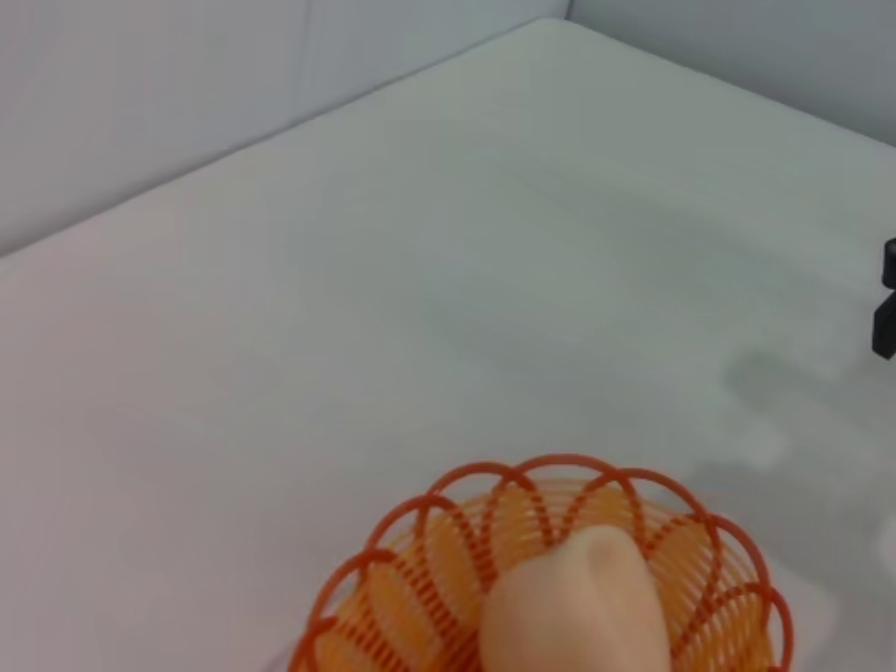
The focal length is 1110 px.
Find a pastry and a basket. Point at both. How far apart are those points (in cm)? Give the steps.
Pastry: pixel (574, 607), depth ~ 30.2 cm
Basket: pixel (399, 583), depth ~ 33.2 cm
Offset across the image ~ 5.2 cm
Depth offset = 33.2 - 30.2 = 3.0 cm
Distance = sqrt(offset across the image**2 + depth offset**2) = sqrt(5.2**2 + 3.0**2) = 6.0 cm
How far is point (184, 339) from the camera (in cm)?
46.4
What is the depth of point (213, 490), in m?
0.40
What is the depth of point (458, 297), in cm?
54.3
